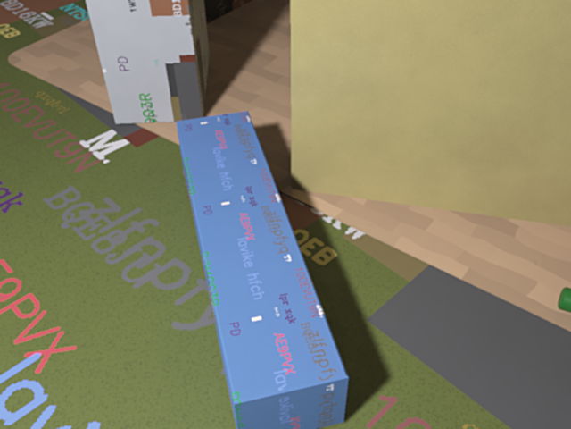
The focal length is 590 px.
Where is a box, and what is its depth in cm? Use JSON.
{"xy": [259, 283], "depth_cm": 25.6}
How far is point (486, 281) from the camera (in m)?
0.301
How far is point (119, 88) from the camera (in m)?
0.391
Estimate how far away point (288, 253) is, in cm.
26.9
